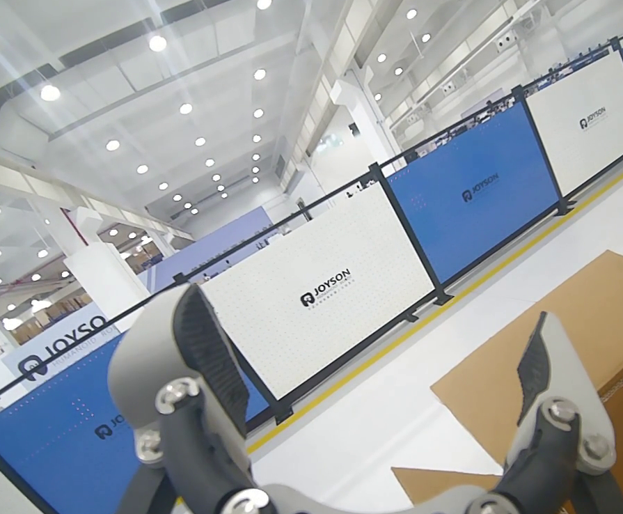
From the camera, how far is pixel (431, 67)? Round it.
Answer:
Around 12.0m
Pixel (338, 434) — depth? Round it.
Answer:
Around 1.7m
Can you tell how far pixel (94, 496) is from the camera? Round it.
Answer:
Around 2.1m
